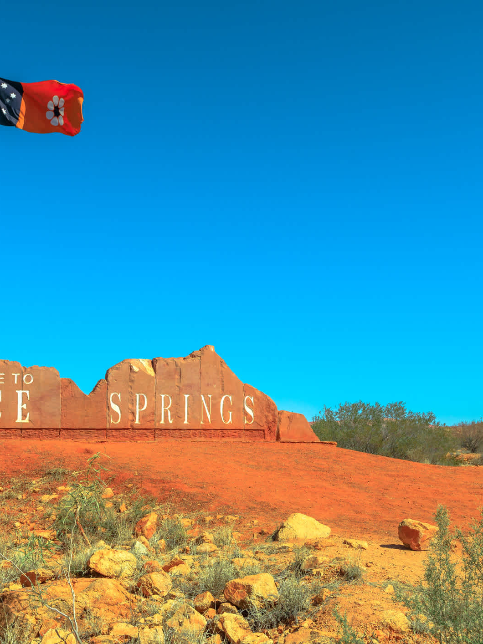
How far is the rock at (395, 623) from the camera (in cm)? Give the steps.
Endpoints: (381, 615), (409, 626)
Physical size: about 21.1 cm
Size in pixels = sqrt((409 - 381)^2 + (626 - 615)^2) = 30 px
Focal length: about 590 px
Depth = focal length * physical size / size in pixels = 590 * 21.1 / 30 = 415.0 cm
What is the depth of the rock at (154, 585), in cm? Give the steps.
Endpoints: (136, 584), (172, 584)
Physical size: about 30.3 cm
Size in pixels = 172 - 136 = 36 px
Depth = focal length * physical size / size in pixels = 590 * 30.3 / 36 = 496.6 cm
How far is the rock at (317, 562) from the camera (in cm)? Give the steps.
Endpoints: (300, 565), (331, 559)
Physical size: about 29.3 cm
Size in pixels = sqrt((331 - 300)^2 + (565 - 559)^2) = 32 px
Depth = focal length * physical size / size in pixels = 590 * 29.3 / 32 = 540.2 cm
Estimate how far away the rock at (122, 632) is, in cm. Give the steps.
Endpoints: (108, 633), (138, 633)
Physical size: about 21.4 cm
Size in pixels = 138 - 108 = 30 px
Depth = focal length * physical size / size in pixels = 590 * 21.4 / 30 = 420.9 cm
